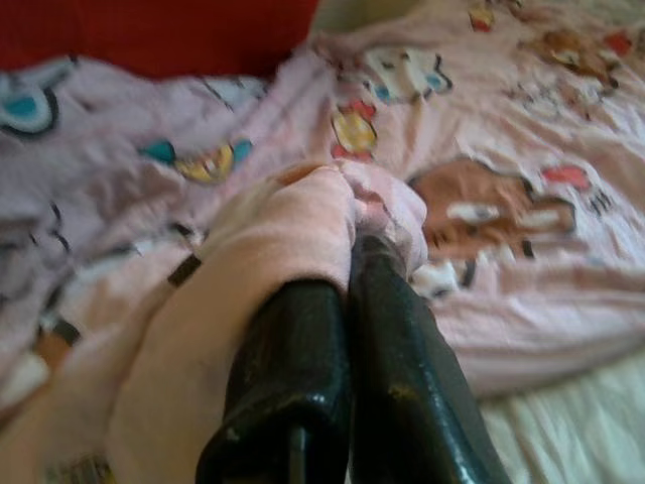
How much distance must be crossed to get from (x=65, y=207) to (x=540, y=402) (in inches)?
18.02

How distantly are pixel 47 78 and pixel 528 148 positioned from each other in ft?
1.923

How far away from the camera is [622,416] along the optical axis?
13.68 inches

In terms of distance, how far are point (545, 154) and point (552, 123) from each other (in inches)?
3.43

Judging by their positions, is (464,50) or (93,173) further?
(464,50)

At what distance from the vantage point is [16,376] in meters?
0.263

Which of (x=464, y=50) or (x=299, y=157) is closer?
(x=299, y=157)

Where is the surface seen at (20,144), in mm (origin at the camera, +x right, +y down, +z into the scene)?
(-266, -84, 364)

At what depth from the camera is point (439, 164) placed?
0.518m

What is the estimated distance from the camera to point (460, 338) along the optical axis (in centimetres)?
34.2

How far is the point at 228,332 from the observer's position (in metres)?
0.066

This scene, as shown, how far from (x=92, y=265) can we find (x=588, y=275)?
0.470 metres

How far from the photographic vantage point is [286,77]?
59.4 centimetres

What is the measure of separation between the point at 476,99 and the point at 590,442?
1.637ft

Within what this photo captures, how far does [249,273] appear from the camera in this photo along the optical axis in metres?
0.066

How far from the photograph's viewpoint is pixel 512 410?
0.343 m

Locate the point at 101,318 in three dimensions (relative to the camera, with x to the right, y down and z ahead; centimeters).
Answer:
(-14.8, 5.5, 27.8)

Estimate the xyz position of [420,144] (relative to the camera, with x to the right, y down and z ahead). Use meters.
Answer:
(0.142, -0.128, 0.550)

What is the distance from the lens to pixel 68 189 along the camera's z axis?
36.8 cm

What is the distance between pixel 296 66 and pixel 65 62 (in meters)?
0.334

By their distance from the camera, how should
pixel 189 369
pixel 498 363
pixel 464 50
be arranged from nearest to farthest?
pixel 189 369 < pixel 498 363 < pixel 464 50

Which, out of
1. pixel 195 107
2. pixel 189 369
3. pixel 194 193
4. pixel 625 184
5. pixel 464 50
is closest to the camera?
pixel 189 369

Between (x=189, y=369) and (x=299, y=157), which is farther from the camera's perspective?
(x=299, y=157)
